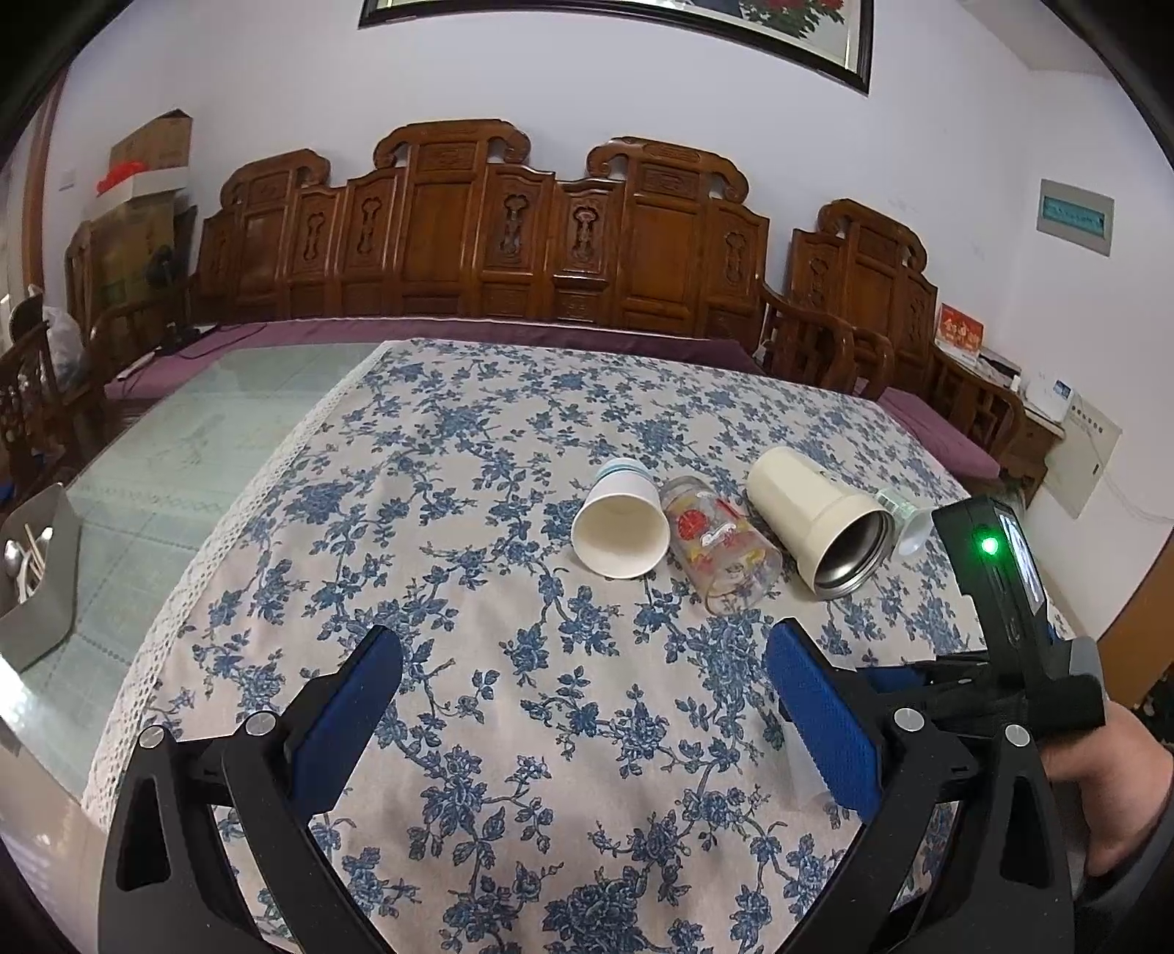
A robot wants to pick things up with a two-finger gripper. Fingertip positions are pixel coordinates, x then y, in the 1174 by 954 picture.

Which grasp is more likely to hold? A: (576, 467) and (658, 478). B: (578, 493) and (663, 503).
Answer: B

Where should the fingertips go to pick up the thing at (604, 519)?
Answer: [[572, 498], [668, 510]]

